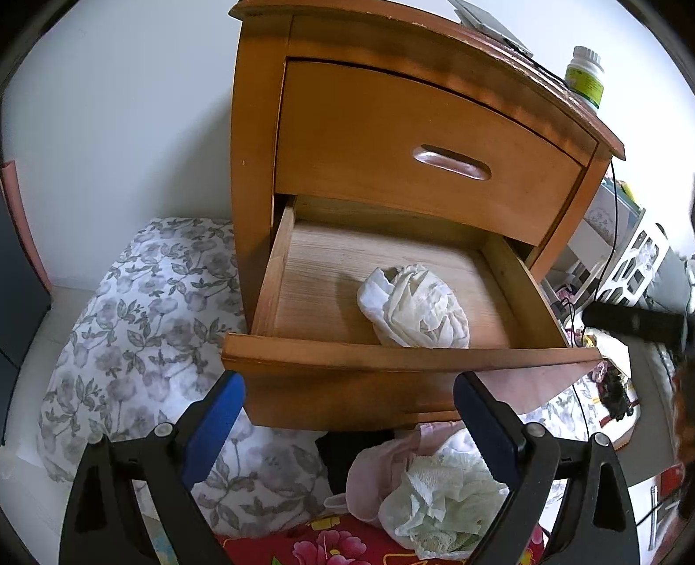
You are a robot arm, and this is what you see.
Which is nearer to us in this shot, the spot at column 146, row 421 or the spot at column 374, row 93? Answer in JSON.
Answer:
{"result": "spot at column 374, row 93"}
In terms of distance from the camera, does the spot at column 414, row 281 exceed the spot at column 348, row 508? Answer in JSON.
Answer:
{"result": true}
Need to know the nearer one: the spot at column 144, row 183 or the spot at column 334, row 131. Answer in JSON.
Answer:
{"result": "spot at column 334, row 131"}
